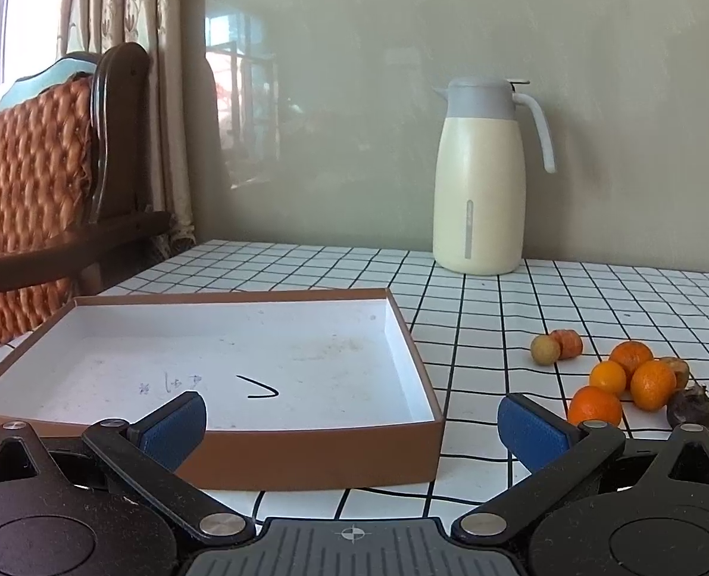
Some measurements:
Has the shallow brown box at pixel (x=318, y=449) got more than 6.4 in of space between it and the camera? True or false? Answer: true
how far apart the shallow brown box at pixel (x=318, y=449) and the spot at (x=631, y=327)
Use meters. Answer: roughly 0.395 m
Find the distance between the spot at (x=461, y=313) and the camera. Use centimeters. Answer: roughly 49.2 cm
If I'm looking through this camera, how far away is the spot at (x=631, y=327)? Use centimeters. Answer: roughly 43.6 cm
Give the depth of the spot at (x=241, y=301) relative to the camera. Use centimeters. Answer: roughly 42.3 cm
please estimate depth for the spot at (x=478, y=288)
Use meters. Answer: roughly 0.569 m
